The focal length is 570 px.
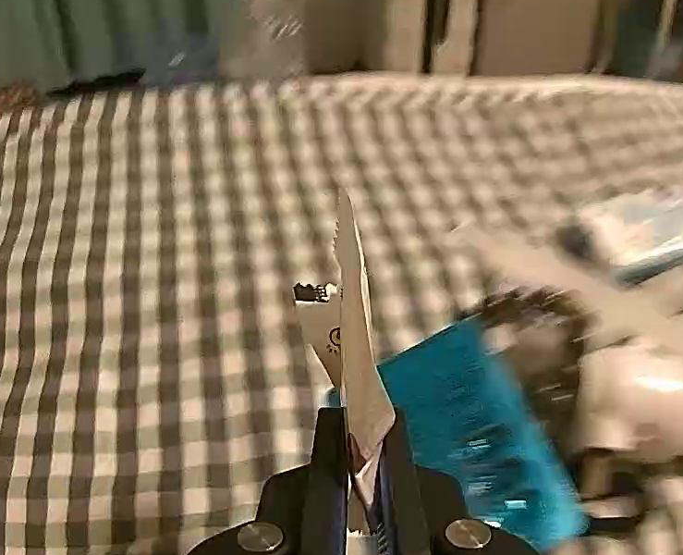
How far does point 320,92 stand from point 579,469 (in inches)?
10.82

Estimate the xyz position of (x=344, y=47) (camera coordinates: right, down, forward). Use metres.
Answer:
(0.006, -0.769, 1.803)

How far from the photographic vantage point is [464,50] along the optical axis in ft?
4.899

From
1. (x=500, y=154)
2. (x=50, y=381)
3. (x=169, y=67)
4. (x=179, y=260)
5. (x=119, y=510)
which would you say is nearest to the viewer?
(x=119, y=510)

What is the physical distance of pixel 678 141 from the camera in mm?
322

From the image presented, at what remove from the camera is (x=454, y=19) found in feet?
4.676

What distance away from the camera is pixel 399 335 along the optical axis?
0.226 metres

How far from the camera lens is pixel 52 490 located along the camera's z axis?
174mm

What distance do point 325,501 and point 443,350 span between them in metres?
0.131

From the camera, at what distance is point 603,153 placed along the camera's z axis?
1.042ft

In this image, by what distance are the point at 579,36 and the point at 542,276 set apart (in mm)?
1581

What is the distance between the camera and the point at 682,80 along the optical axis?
1.503 meters

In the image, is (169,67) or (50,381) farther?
(169,67)

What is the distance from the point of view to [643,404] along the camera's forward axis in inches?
6.60

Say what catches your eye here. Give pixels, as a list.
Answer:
- small sachet [354, 322]

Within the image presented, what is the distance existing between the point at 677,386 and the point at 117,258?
241mm

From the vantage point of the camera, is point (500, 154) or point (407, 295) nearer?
point (407, 295)

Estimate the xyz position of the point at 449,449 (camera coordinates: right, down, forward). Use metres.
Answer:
(0.036, 0.058, 0.183)
